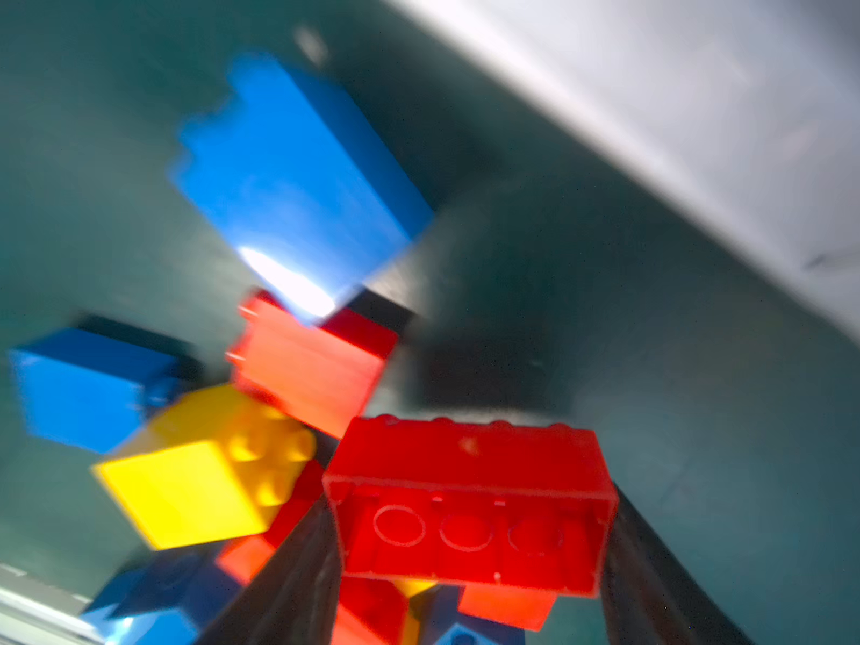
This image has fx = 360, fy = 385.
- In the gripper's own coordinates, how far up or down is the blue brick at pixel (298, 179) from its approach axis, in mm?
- The TCP, moving up or down in the gripper frame to center on the blue brick at pixel (298, 179), needs to go 75 millimetres up.
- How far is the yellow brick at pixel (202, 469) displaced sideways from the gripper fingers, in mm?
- Just about 68 millimetres to the left.
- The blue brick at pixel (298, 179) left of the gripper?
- Yes.
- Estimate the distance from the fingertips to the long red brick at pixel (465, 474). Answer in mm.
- Around 22 millimetres to the long red brick at pixel (465, 474).
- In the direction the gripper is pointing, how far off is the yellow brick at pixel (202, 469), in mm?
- Approx. 8 millimetres.
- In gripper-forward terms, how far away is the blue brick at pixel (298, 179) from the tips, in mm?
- Around 15 millimetres to go.
